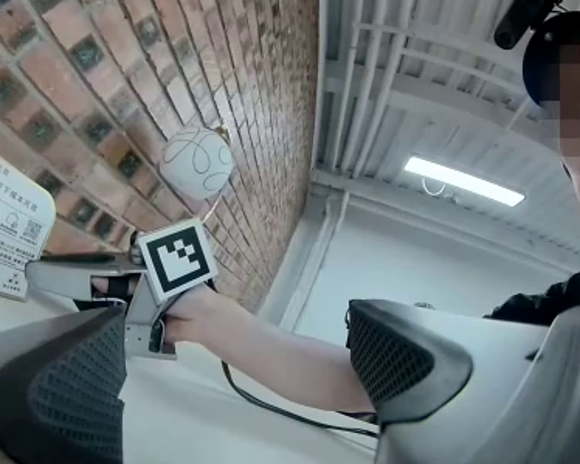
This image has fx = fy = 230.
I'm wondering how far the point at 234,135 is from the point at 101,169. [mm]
Roughly 472 mm.
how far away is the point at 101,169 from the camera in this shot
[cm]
Roughly 30.0 cm.
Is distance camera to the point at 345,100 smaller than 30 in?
No.
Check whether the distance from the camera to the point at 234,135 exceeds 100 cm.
No.
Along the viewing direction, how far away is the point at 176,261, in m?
Roughly 0.210 m.
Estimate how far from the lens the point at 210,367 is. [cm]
Roughly 37.8 cm.
